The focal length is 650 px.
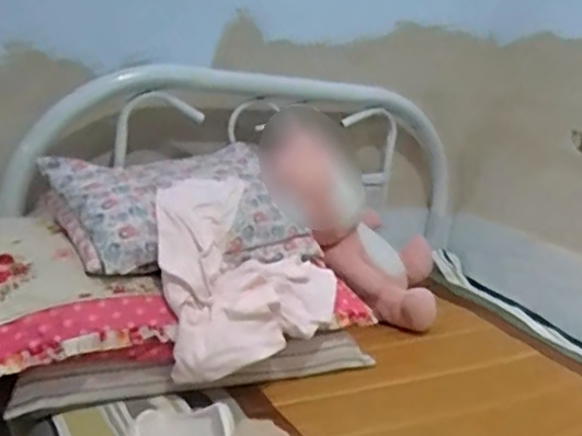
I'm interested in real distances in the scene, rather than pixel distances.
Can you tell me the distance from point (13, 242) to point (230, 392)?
47.6cm

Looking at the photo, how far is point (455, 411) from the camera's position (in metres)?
1.256

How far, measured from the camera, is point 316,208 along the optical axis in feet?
4.880

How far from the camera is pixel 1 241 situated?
3.905 feet

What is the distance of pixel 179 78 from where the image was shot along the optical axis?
1454 mm

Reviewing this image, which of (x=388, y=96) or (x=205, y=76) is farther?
(x=388, y=96)

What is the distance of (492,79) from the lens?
1776 mm

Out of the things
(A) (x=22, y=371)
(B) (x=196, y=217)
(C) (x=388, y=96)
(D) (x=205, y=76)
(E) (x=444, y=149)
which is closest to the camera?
(A) (x=22, y=371)

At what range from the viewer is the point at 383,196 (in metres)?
1.796

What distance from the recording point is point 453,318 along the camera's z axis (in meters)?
1.693

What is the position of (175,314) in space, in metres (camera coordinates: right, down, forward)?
(-0.193, 0.163, 1.111)

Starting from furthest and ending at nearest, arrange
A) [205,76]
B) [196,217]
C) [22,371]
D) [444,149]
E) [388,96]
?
1. [444,149]
2. [388,96]
3. [205,76]
4. [196,217]
5. [22,371]

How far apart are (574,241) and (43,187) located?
4.333ft

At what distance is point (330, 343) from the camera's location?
1.341 m

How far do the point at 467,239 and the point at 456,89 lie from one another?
1.502 ft

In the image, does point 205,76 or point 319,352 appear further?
point 205,76

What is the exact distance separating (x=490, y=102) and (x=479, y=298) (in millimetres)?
570

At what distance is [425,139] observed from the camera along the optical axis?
5.990ft

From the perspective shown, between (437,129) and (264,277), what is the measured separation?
2.890 ft

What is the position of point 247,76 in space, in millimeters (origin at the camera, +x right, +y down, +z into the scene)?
(-101, -330, 1526)

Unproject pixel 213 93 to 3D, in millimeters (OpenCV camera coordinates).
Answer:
(-175, -281, 1487)

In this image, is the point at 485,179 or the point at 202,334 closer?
the point at 202,334

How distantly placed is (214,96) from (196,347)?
0.636 m
